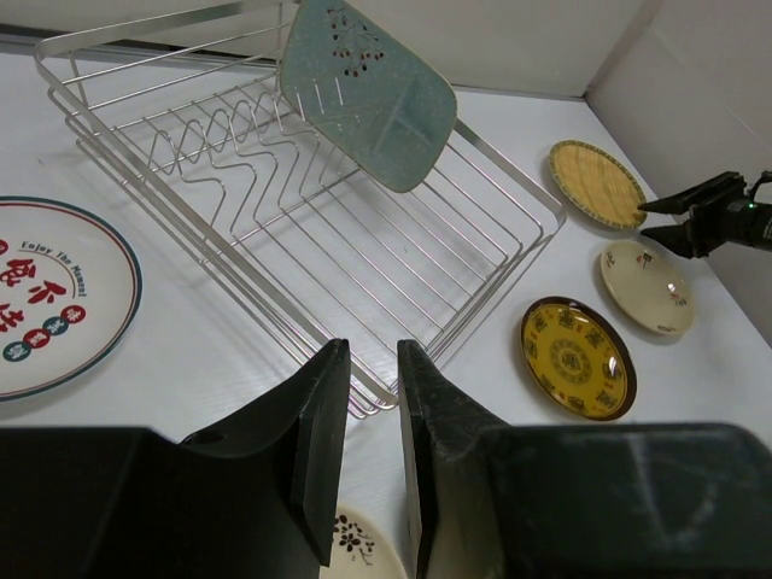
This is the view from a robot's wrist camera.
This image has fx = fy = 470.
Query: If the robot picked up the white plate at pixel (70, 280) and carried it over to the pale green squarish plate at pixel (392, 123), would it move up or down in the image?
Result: up
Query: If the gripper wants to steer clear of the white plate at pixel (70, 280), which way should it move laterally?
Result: right
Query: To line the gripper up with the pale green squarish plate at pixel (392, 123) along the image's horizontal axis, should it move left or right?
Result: right
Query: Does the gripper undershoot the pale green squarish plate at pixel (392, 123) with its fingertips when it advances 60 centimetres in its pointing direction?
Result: no
